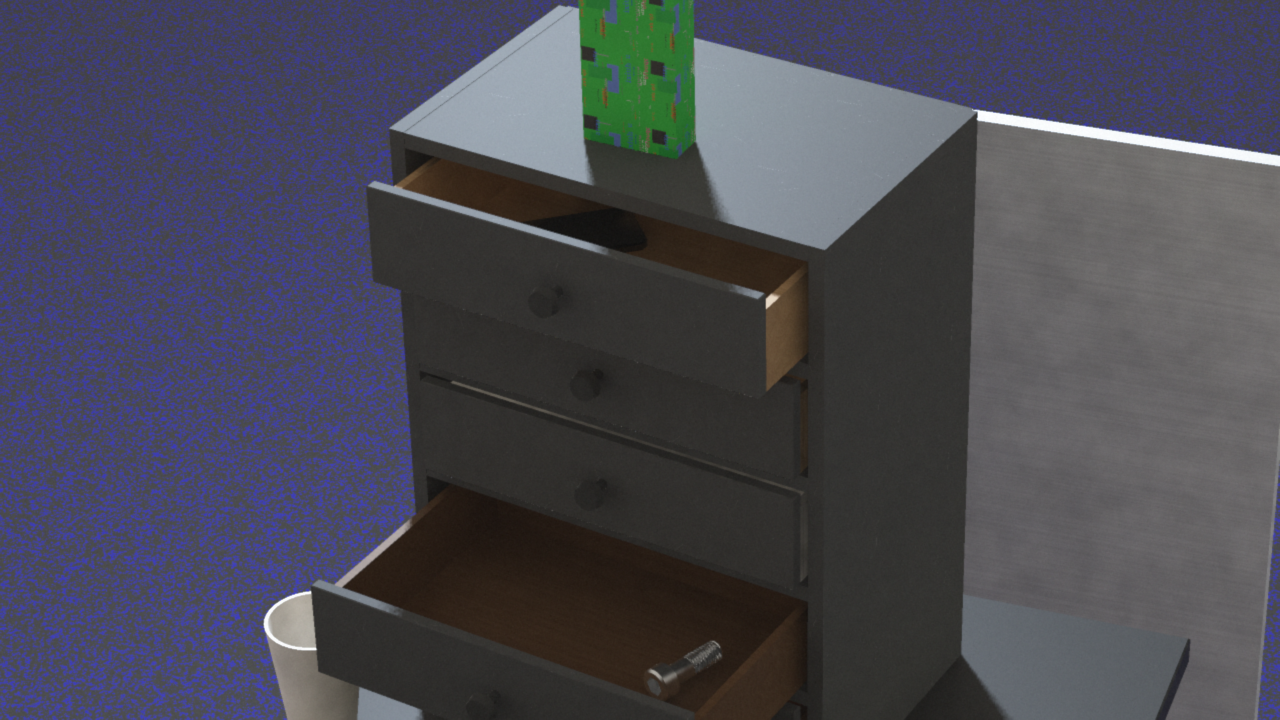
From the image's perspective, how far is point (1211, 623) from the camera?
3.764 metres

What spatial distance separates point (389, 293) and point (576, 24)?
257.8cm

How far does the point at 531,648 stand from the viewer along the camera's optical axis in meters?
3.143

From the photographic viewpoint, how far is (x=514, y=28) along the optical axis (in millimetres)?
6548

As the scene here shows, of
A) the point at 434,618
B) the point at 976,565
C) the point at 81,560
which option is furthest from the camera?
the point at 81,560

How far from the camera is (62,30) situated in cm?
658.5

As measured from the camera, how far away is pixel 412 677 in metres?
3.059

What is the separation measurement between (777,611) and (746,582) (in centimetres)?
3.8

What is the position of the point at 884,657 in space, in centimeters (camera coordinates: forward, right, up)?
(317.5, 22.0, -26.8)

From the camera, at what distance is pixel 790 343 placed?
2.886 meters

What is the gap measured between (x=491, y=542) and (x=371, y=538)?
1881 millimetres

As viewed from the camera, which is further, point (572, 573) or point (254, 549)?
point (254, 549)

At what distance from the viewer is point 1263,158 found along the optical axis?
3470mm

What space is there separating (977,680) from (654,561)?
13.10 inches

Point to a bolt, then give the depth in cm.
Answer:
(680, 670), 307.3 cm

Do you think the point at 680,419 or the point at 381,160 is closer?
the point at 680,419

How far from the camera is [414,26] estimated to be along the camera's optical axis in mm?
6565

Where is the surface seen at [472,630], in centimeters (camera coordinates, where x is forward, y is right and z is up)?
(316.9, -15.1, -24.3)
